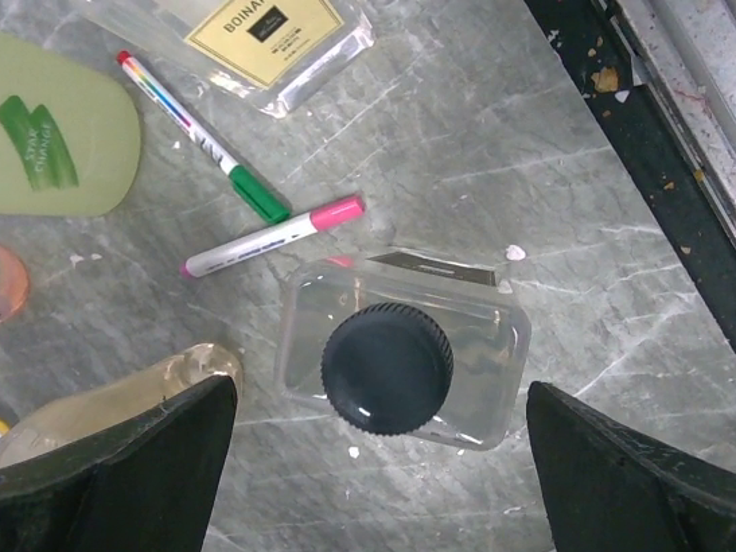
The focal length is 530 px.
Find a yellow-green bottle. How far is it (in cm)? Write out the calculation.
Location: (46, 127)
Edges: (47, 51), (47, 214)
Apparent size = 214 - 51 = 163 px
Real size ≈ 8.3 cm
Depth = focal length × real size / apparent size = 530 × 8.3 / 163 = 27.0 cm
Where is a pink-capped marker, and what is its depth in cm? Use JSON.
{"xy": [346, 209], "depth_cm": 30.4}
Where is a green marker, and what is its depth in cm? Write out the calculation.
Location: (249, 189)
Edges: (117, 58), (282, 220)
Apparent size = √((282 - 117)² + (220 - 58)²) = 231 px
Real size ≈ 14.1 cm
Depth = focal length × real size / apparent size = 530 × 14.1 / 231 = 32.4 cm
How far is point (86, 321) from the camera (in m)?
0.360
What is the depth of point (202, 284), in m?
0.339
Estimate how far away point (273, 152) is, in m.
0.316
